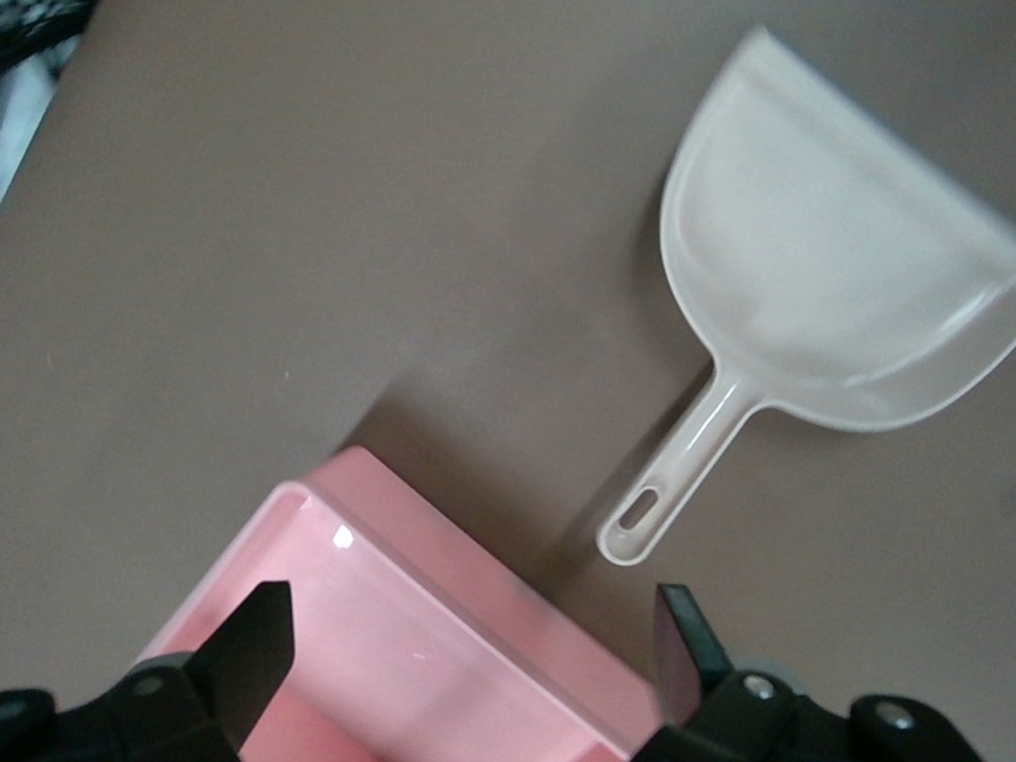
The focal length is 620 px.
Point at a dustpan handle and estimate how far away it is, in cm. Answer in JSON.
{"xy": [721, 408], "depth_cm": 36.3}
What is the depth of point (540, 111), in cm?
39.0
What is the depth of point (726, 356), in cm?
37.0
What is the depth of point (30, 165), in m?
0.438
